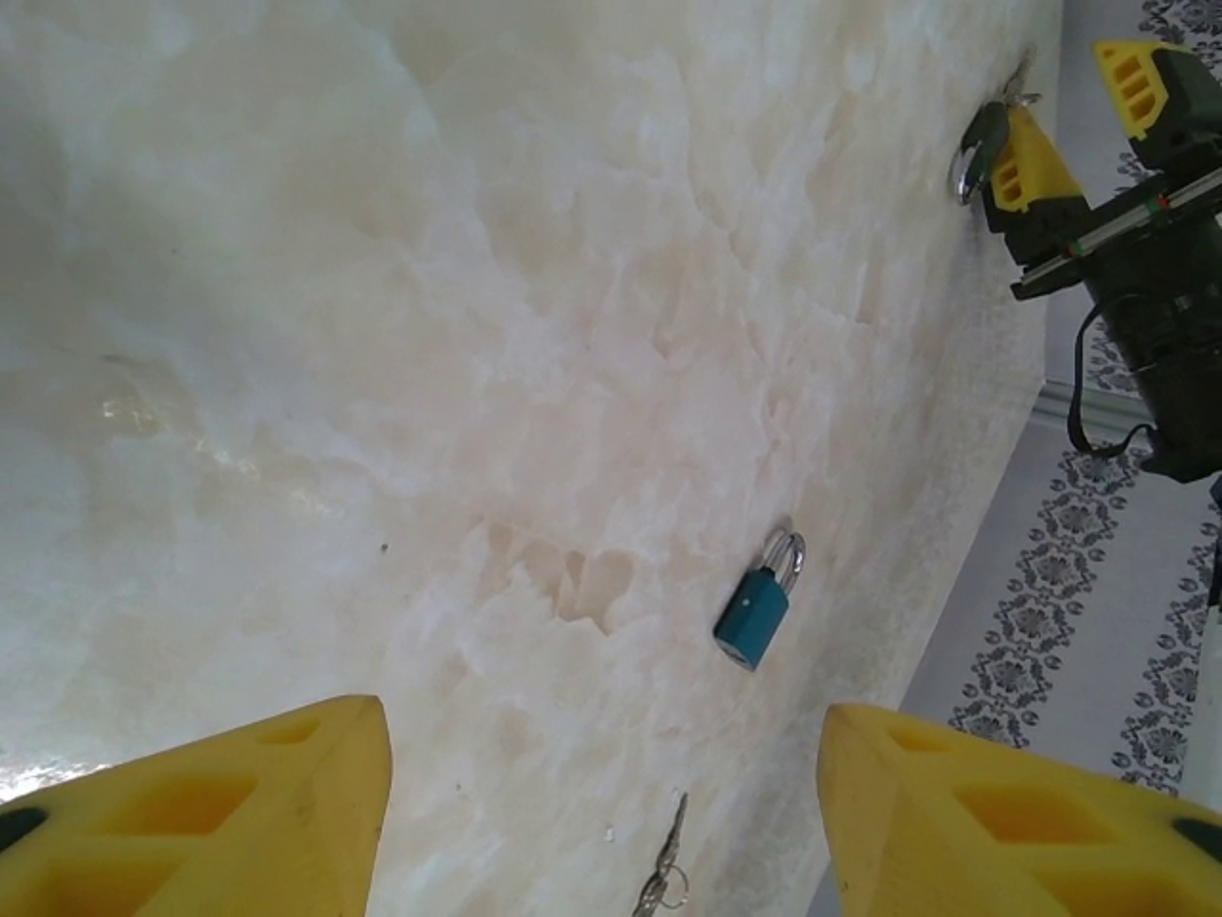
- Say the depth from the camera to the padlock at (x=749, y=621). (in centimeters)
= 31.7
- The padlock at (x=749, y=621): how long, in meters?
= 0.063
